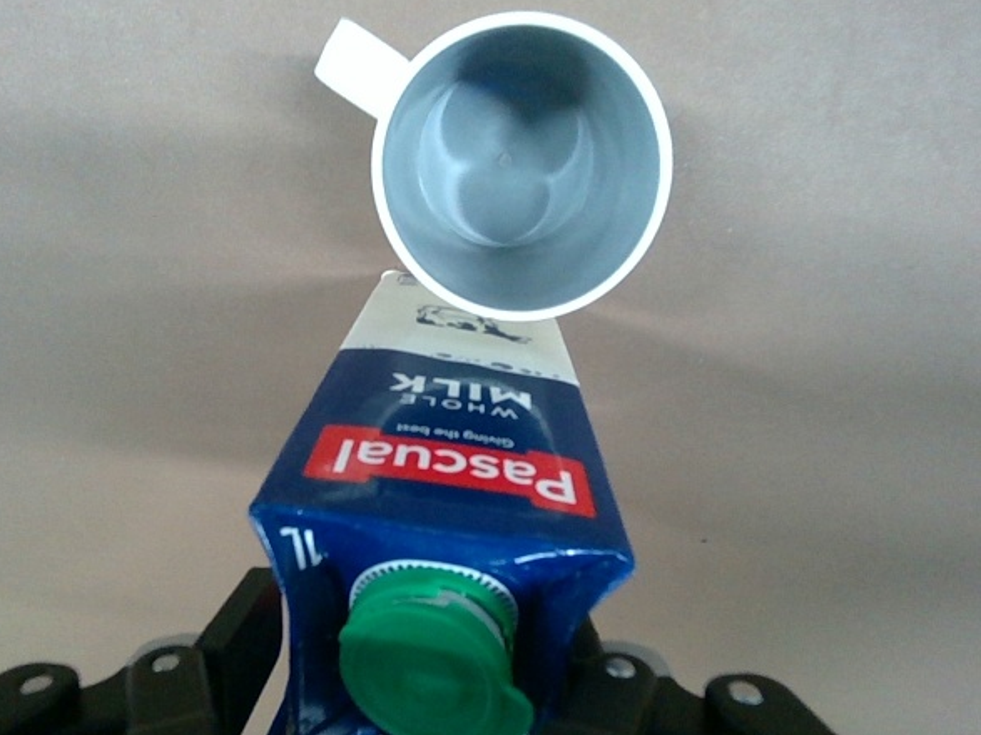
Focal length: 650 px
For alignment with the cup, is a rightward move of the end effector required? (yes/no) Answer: Yes
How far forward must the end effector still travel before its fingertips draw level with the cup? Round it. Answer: 4 inches
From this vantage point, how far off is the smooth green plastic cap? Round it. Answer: 4 inches
